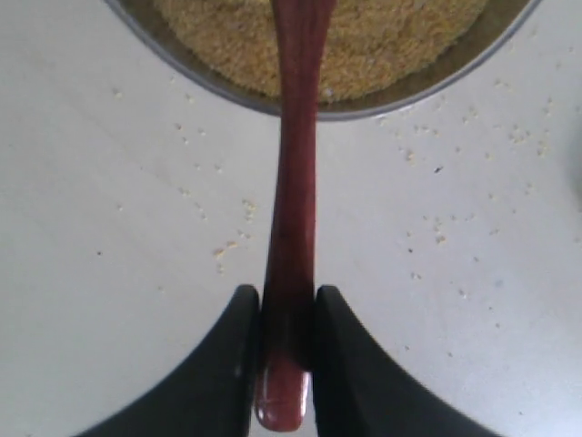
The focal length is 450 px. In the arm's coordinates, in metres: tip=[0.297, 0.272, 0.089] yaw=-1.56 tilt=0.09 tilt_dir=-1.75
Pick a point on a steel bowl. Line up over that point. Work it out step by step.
Steel bowl: pixel (502, 17)
Spot straight below the gripper: (287, 317)
Offset right in the picture ~ 0.064 m
Offset up in the picture ~ 0.076 m
Picture right, in the arm's axes = (cos(yaw), sin(yaw)) = (cos(-1.56), sin(-1.56)) = (0.011, -1.000)
Picture up, in the arm's axes = (-sin(yaw), cos(yaw)) = (1.000, 0.011)
Move = offset right * picture right + offset up * picture up = 0.064 * (0.011, -1.000) + 0.076 * (1.000, 0.011) = (0.077, -0.063) m
New position = tip + move = (0.297, 0.272) + (0.077, -0.063) = (0.374, 0.209) m
Distance to move = sqrt(0.077**2 + (-0.063)**2) = 0.099 m
Lined up before the move (within 0.02 m)? 0.099 >= 0.02, so no
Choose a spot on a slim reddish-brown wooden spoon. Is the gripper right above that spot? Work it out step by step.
Slim reddish-brown wooden spoon: pixel (302, 20)
Spot straight below the gripper: (287, 317)
Offset right in the picture ~ 0.003 m
Offset up in the picture ~ 0.074 m
Picture right, in the arm's axes = (cos(yaw), sin(yaw)) = (cos(-1.56), sin(-1.56)) = (0.011, -1.000)
Picture up, in the arm's axes = (-sin(yaw), cos(yaw)) = (1.000, 0.011)
Move = offset right * picture right + offset up * picture up = 0.003 * (0.011, -1.000) + 0.074 * (1.000, 0.011) = (0.074, -0.002) m
New position = tip + move = (0.297, 0.272) + (0.074, -0.002) = (0.371, 0.270) m
Distance to move = sqrt(0.074**2 + (-0.002)**2) = 0.074 m
Lined up (within 0.02 m)? 0.074 >= 0.02, so no
